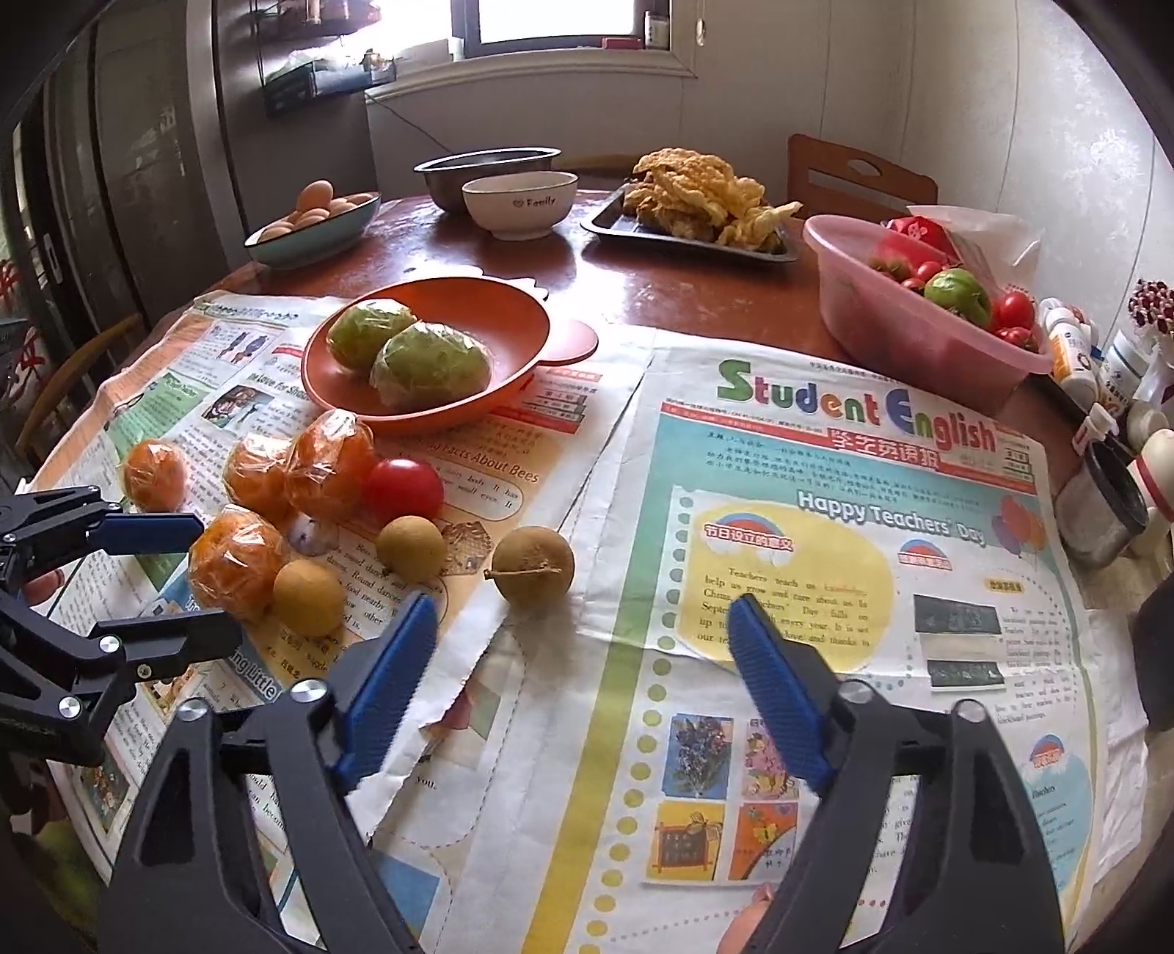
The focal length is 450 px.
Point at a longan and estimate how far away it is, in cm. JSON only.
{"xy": [531, 565], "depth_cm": 13.2}
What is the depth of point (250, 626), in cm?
13.4
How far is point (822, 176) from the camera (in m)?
0.781
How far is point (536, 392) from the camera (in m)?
0.222
